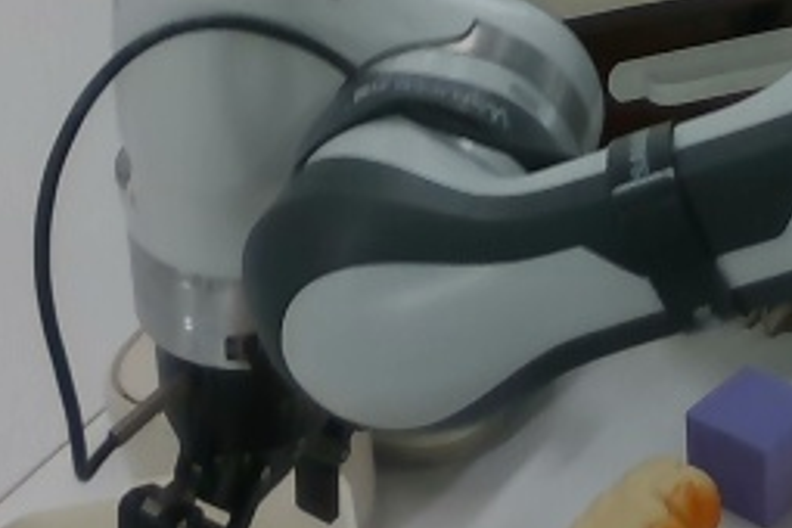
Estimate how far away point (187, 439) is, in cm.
77.1
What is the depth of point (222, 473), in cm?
78.0
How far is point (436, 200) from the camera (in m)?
0.584
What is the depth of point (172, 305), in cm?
71.6
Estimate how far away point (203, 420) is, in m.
0.760
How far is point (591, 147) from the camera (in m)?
0.681
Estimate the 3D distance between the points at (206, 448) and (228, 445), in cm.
1.0
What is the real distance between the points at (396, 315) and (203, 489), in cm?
23.7
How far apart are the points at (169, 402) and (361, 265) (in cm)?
22.2
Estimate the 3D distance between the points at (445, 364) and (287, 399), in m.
0.187
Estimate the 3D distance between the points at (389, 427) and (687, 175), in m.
0.134
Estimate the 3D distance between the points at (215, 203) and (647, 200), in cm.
19.3
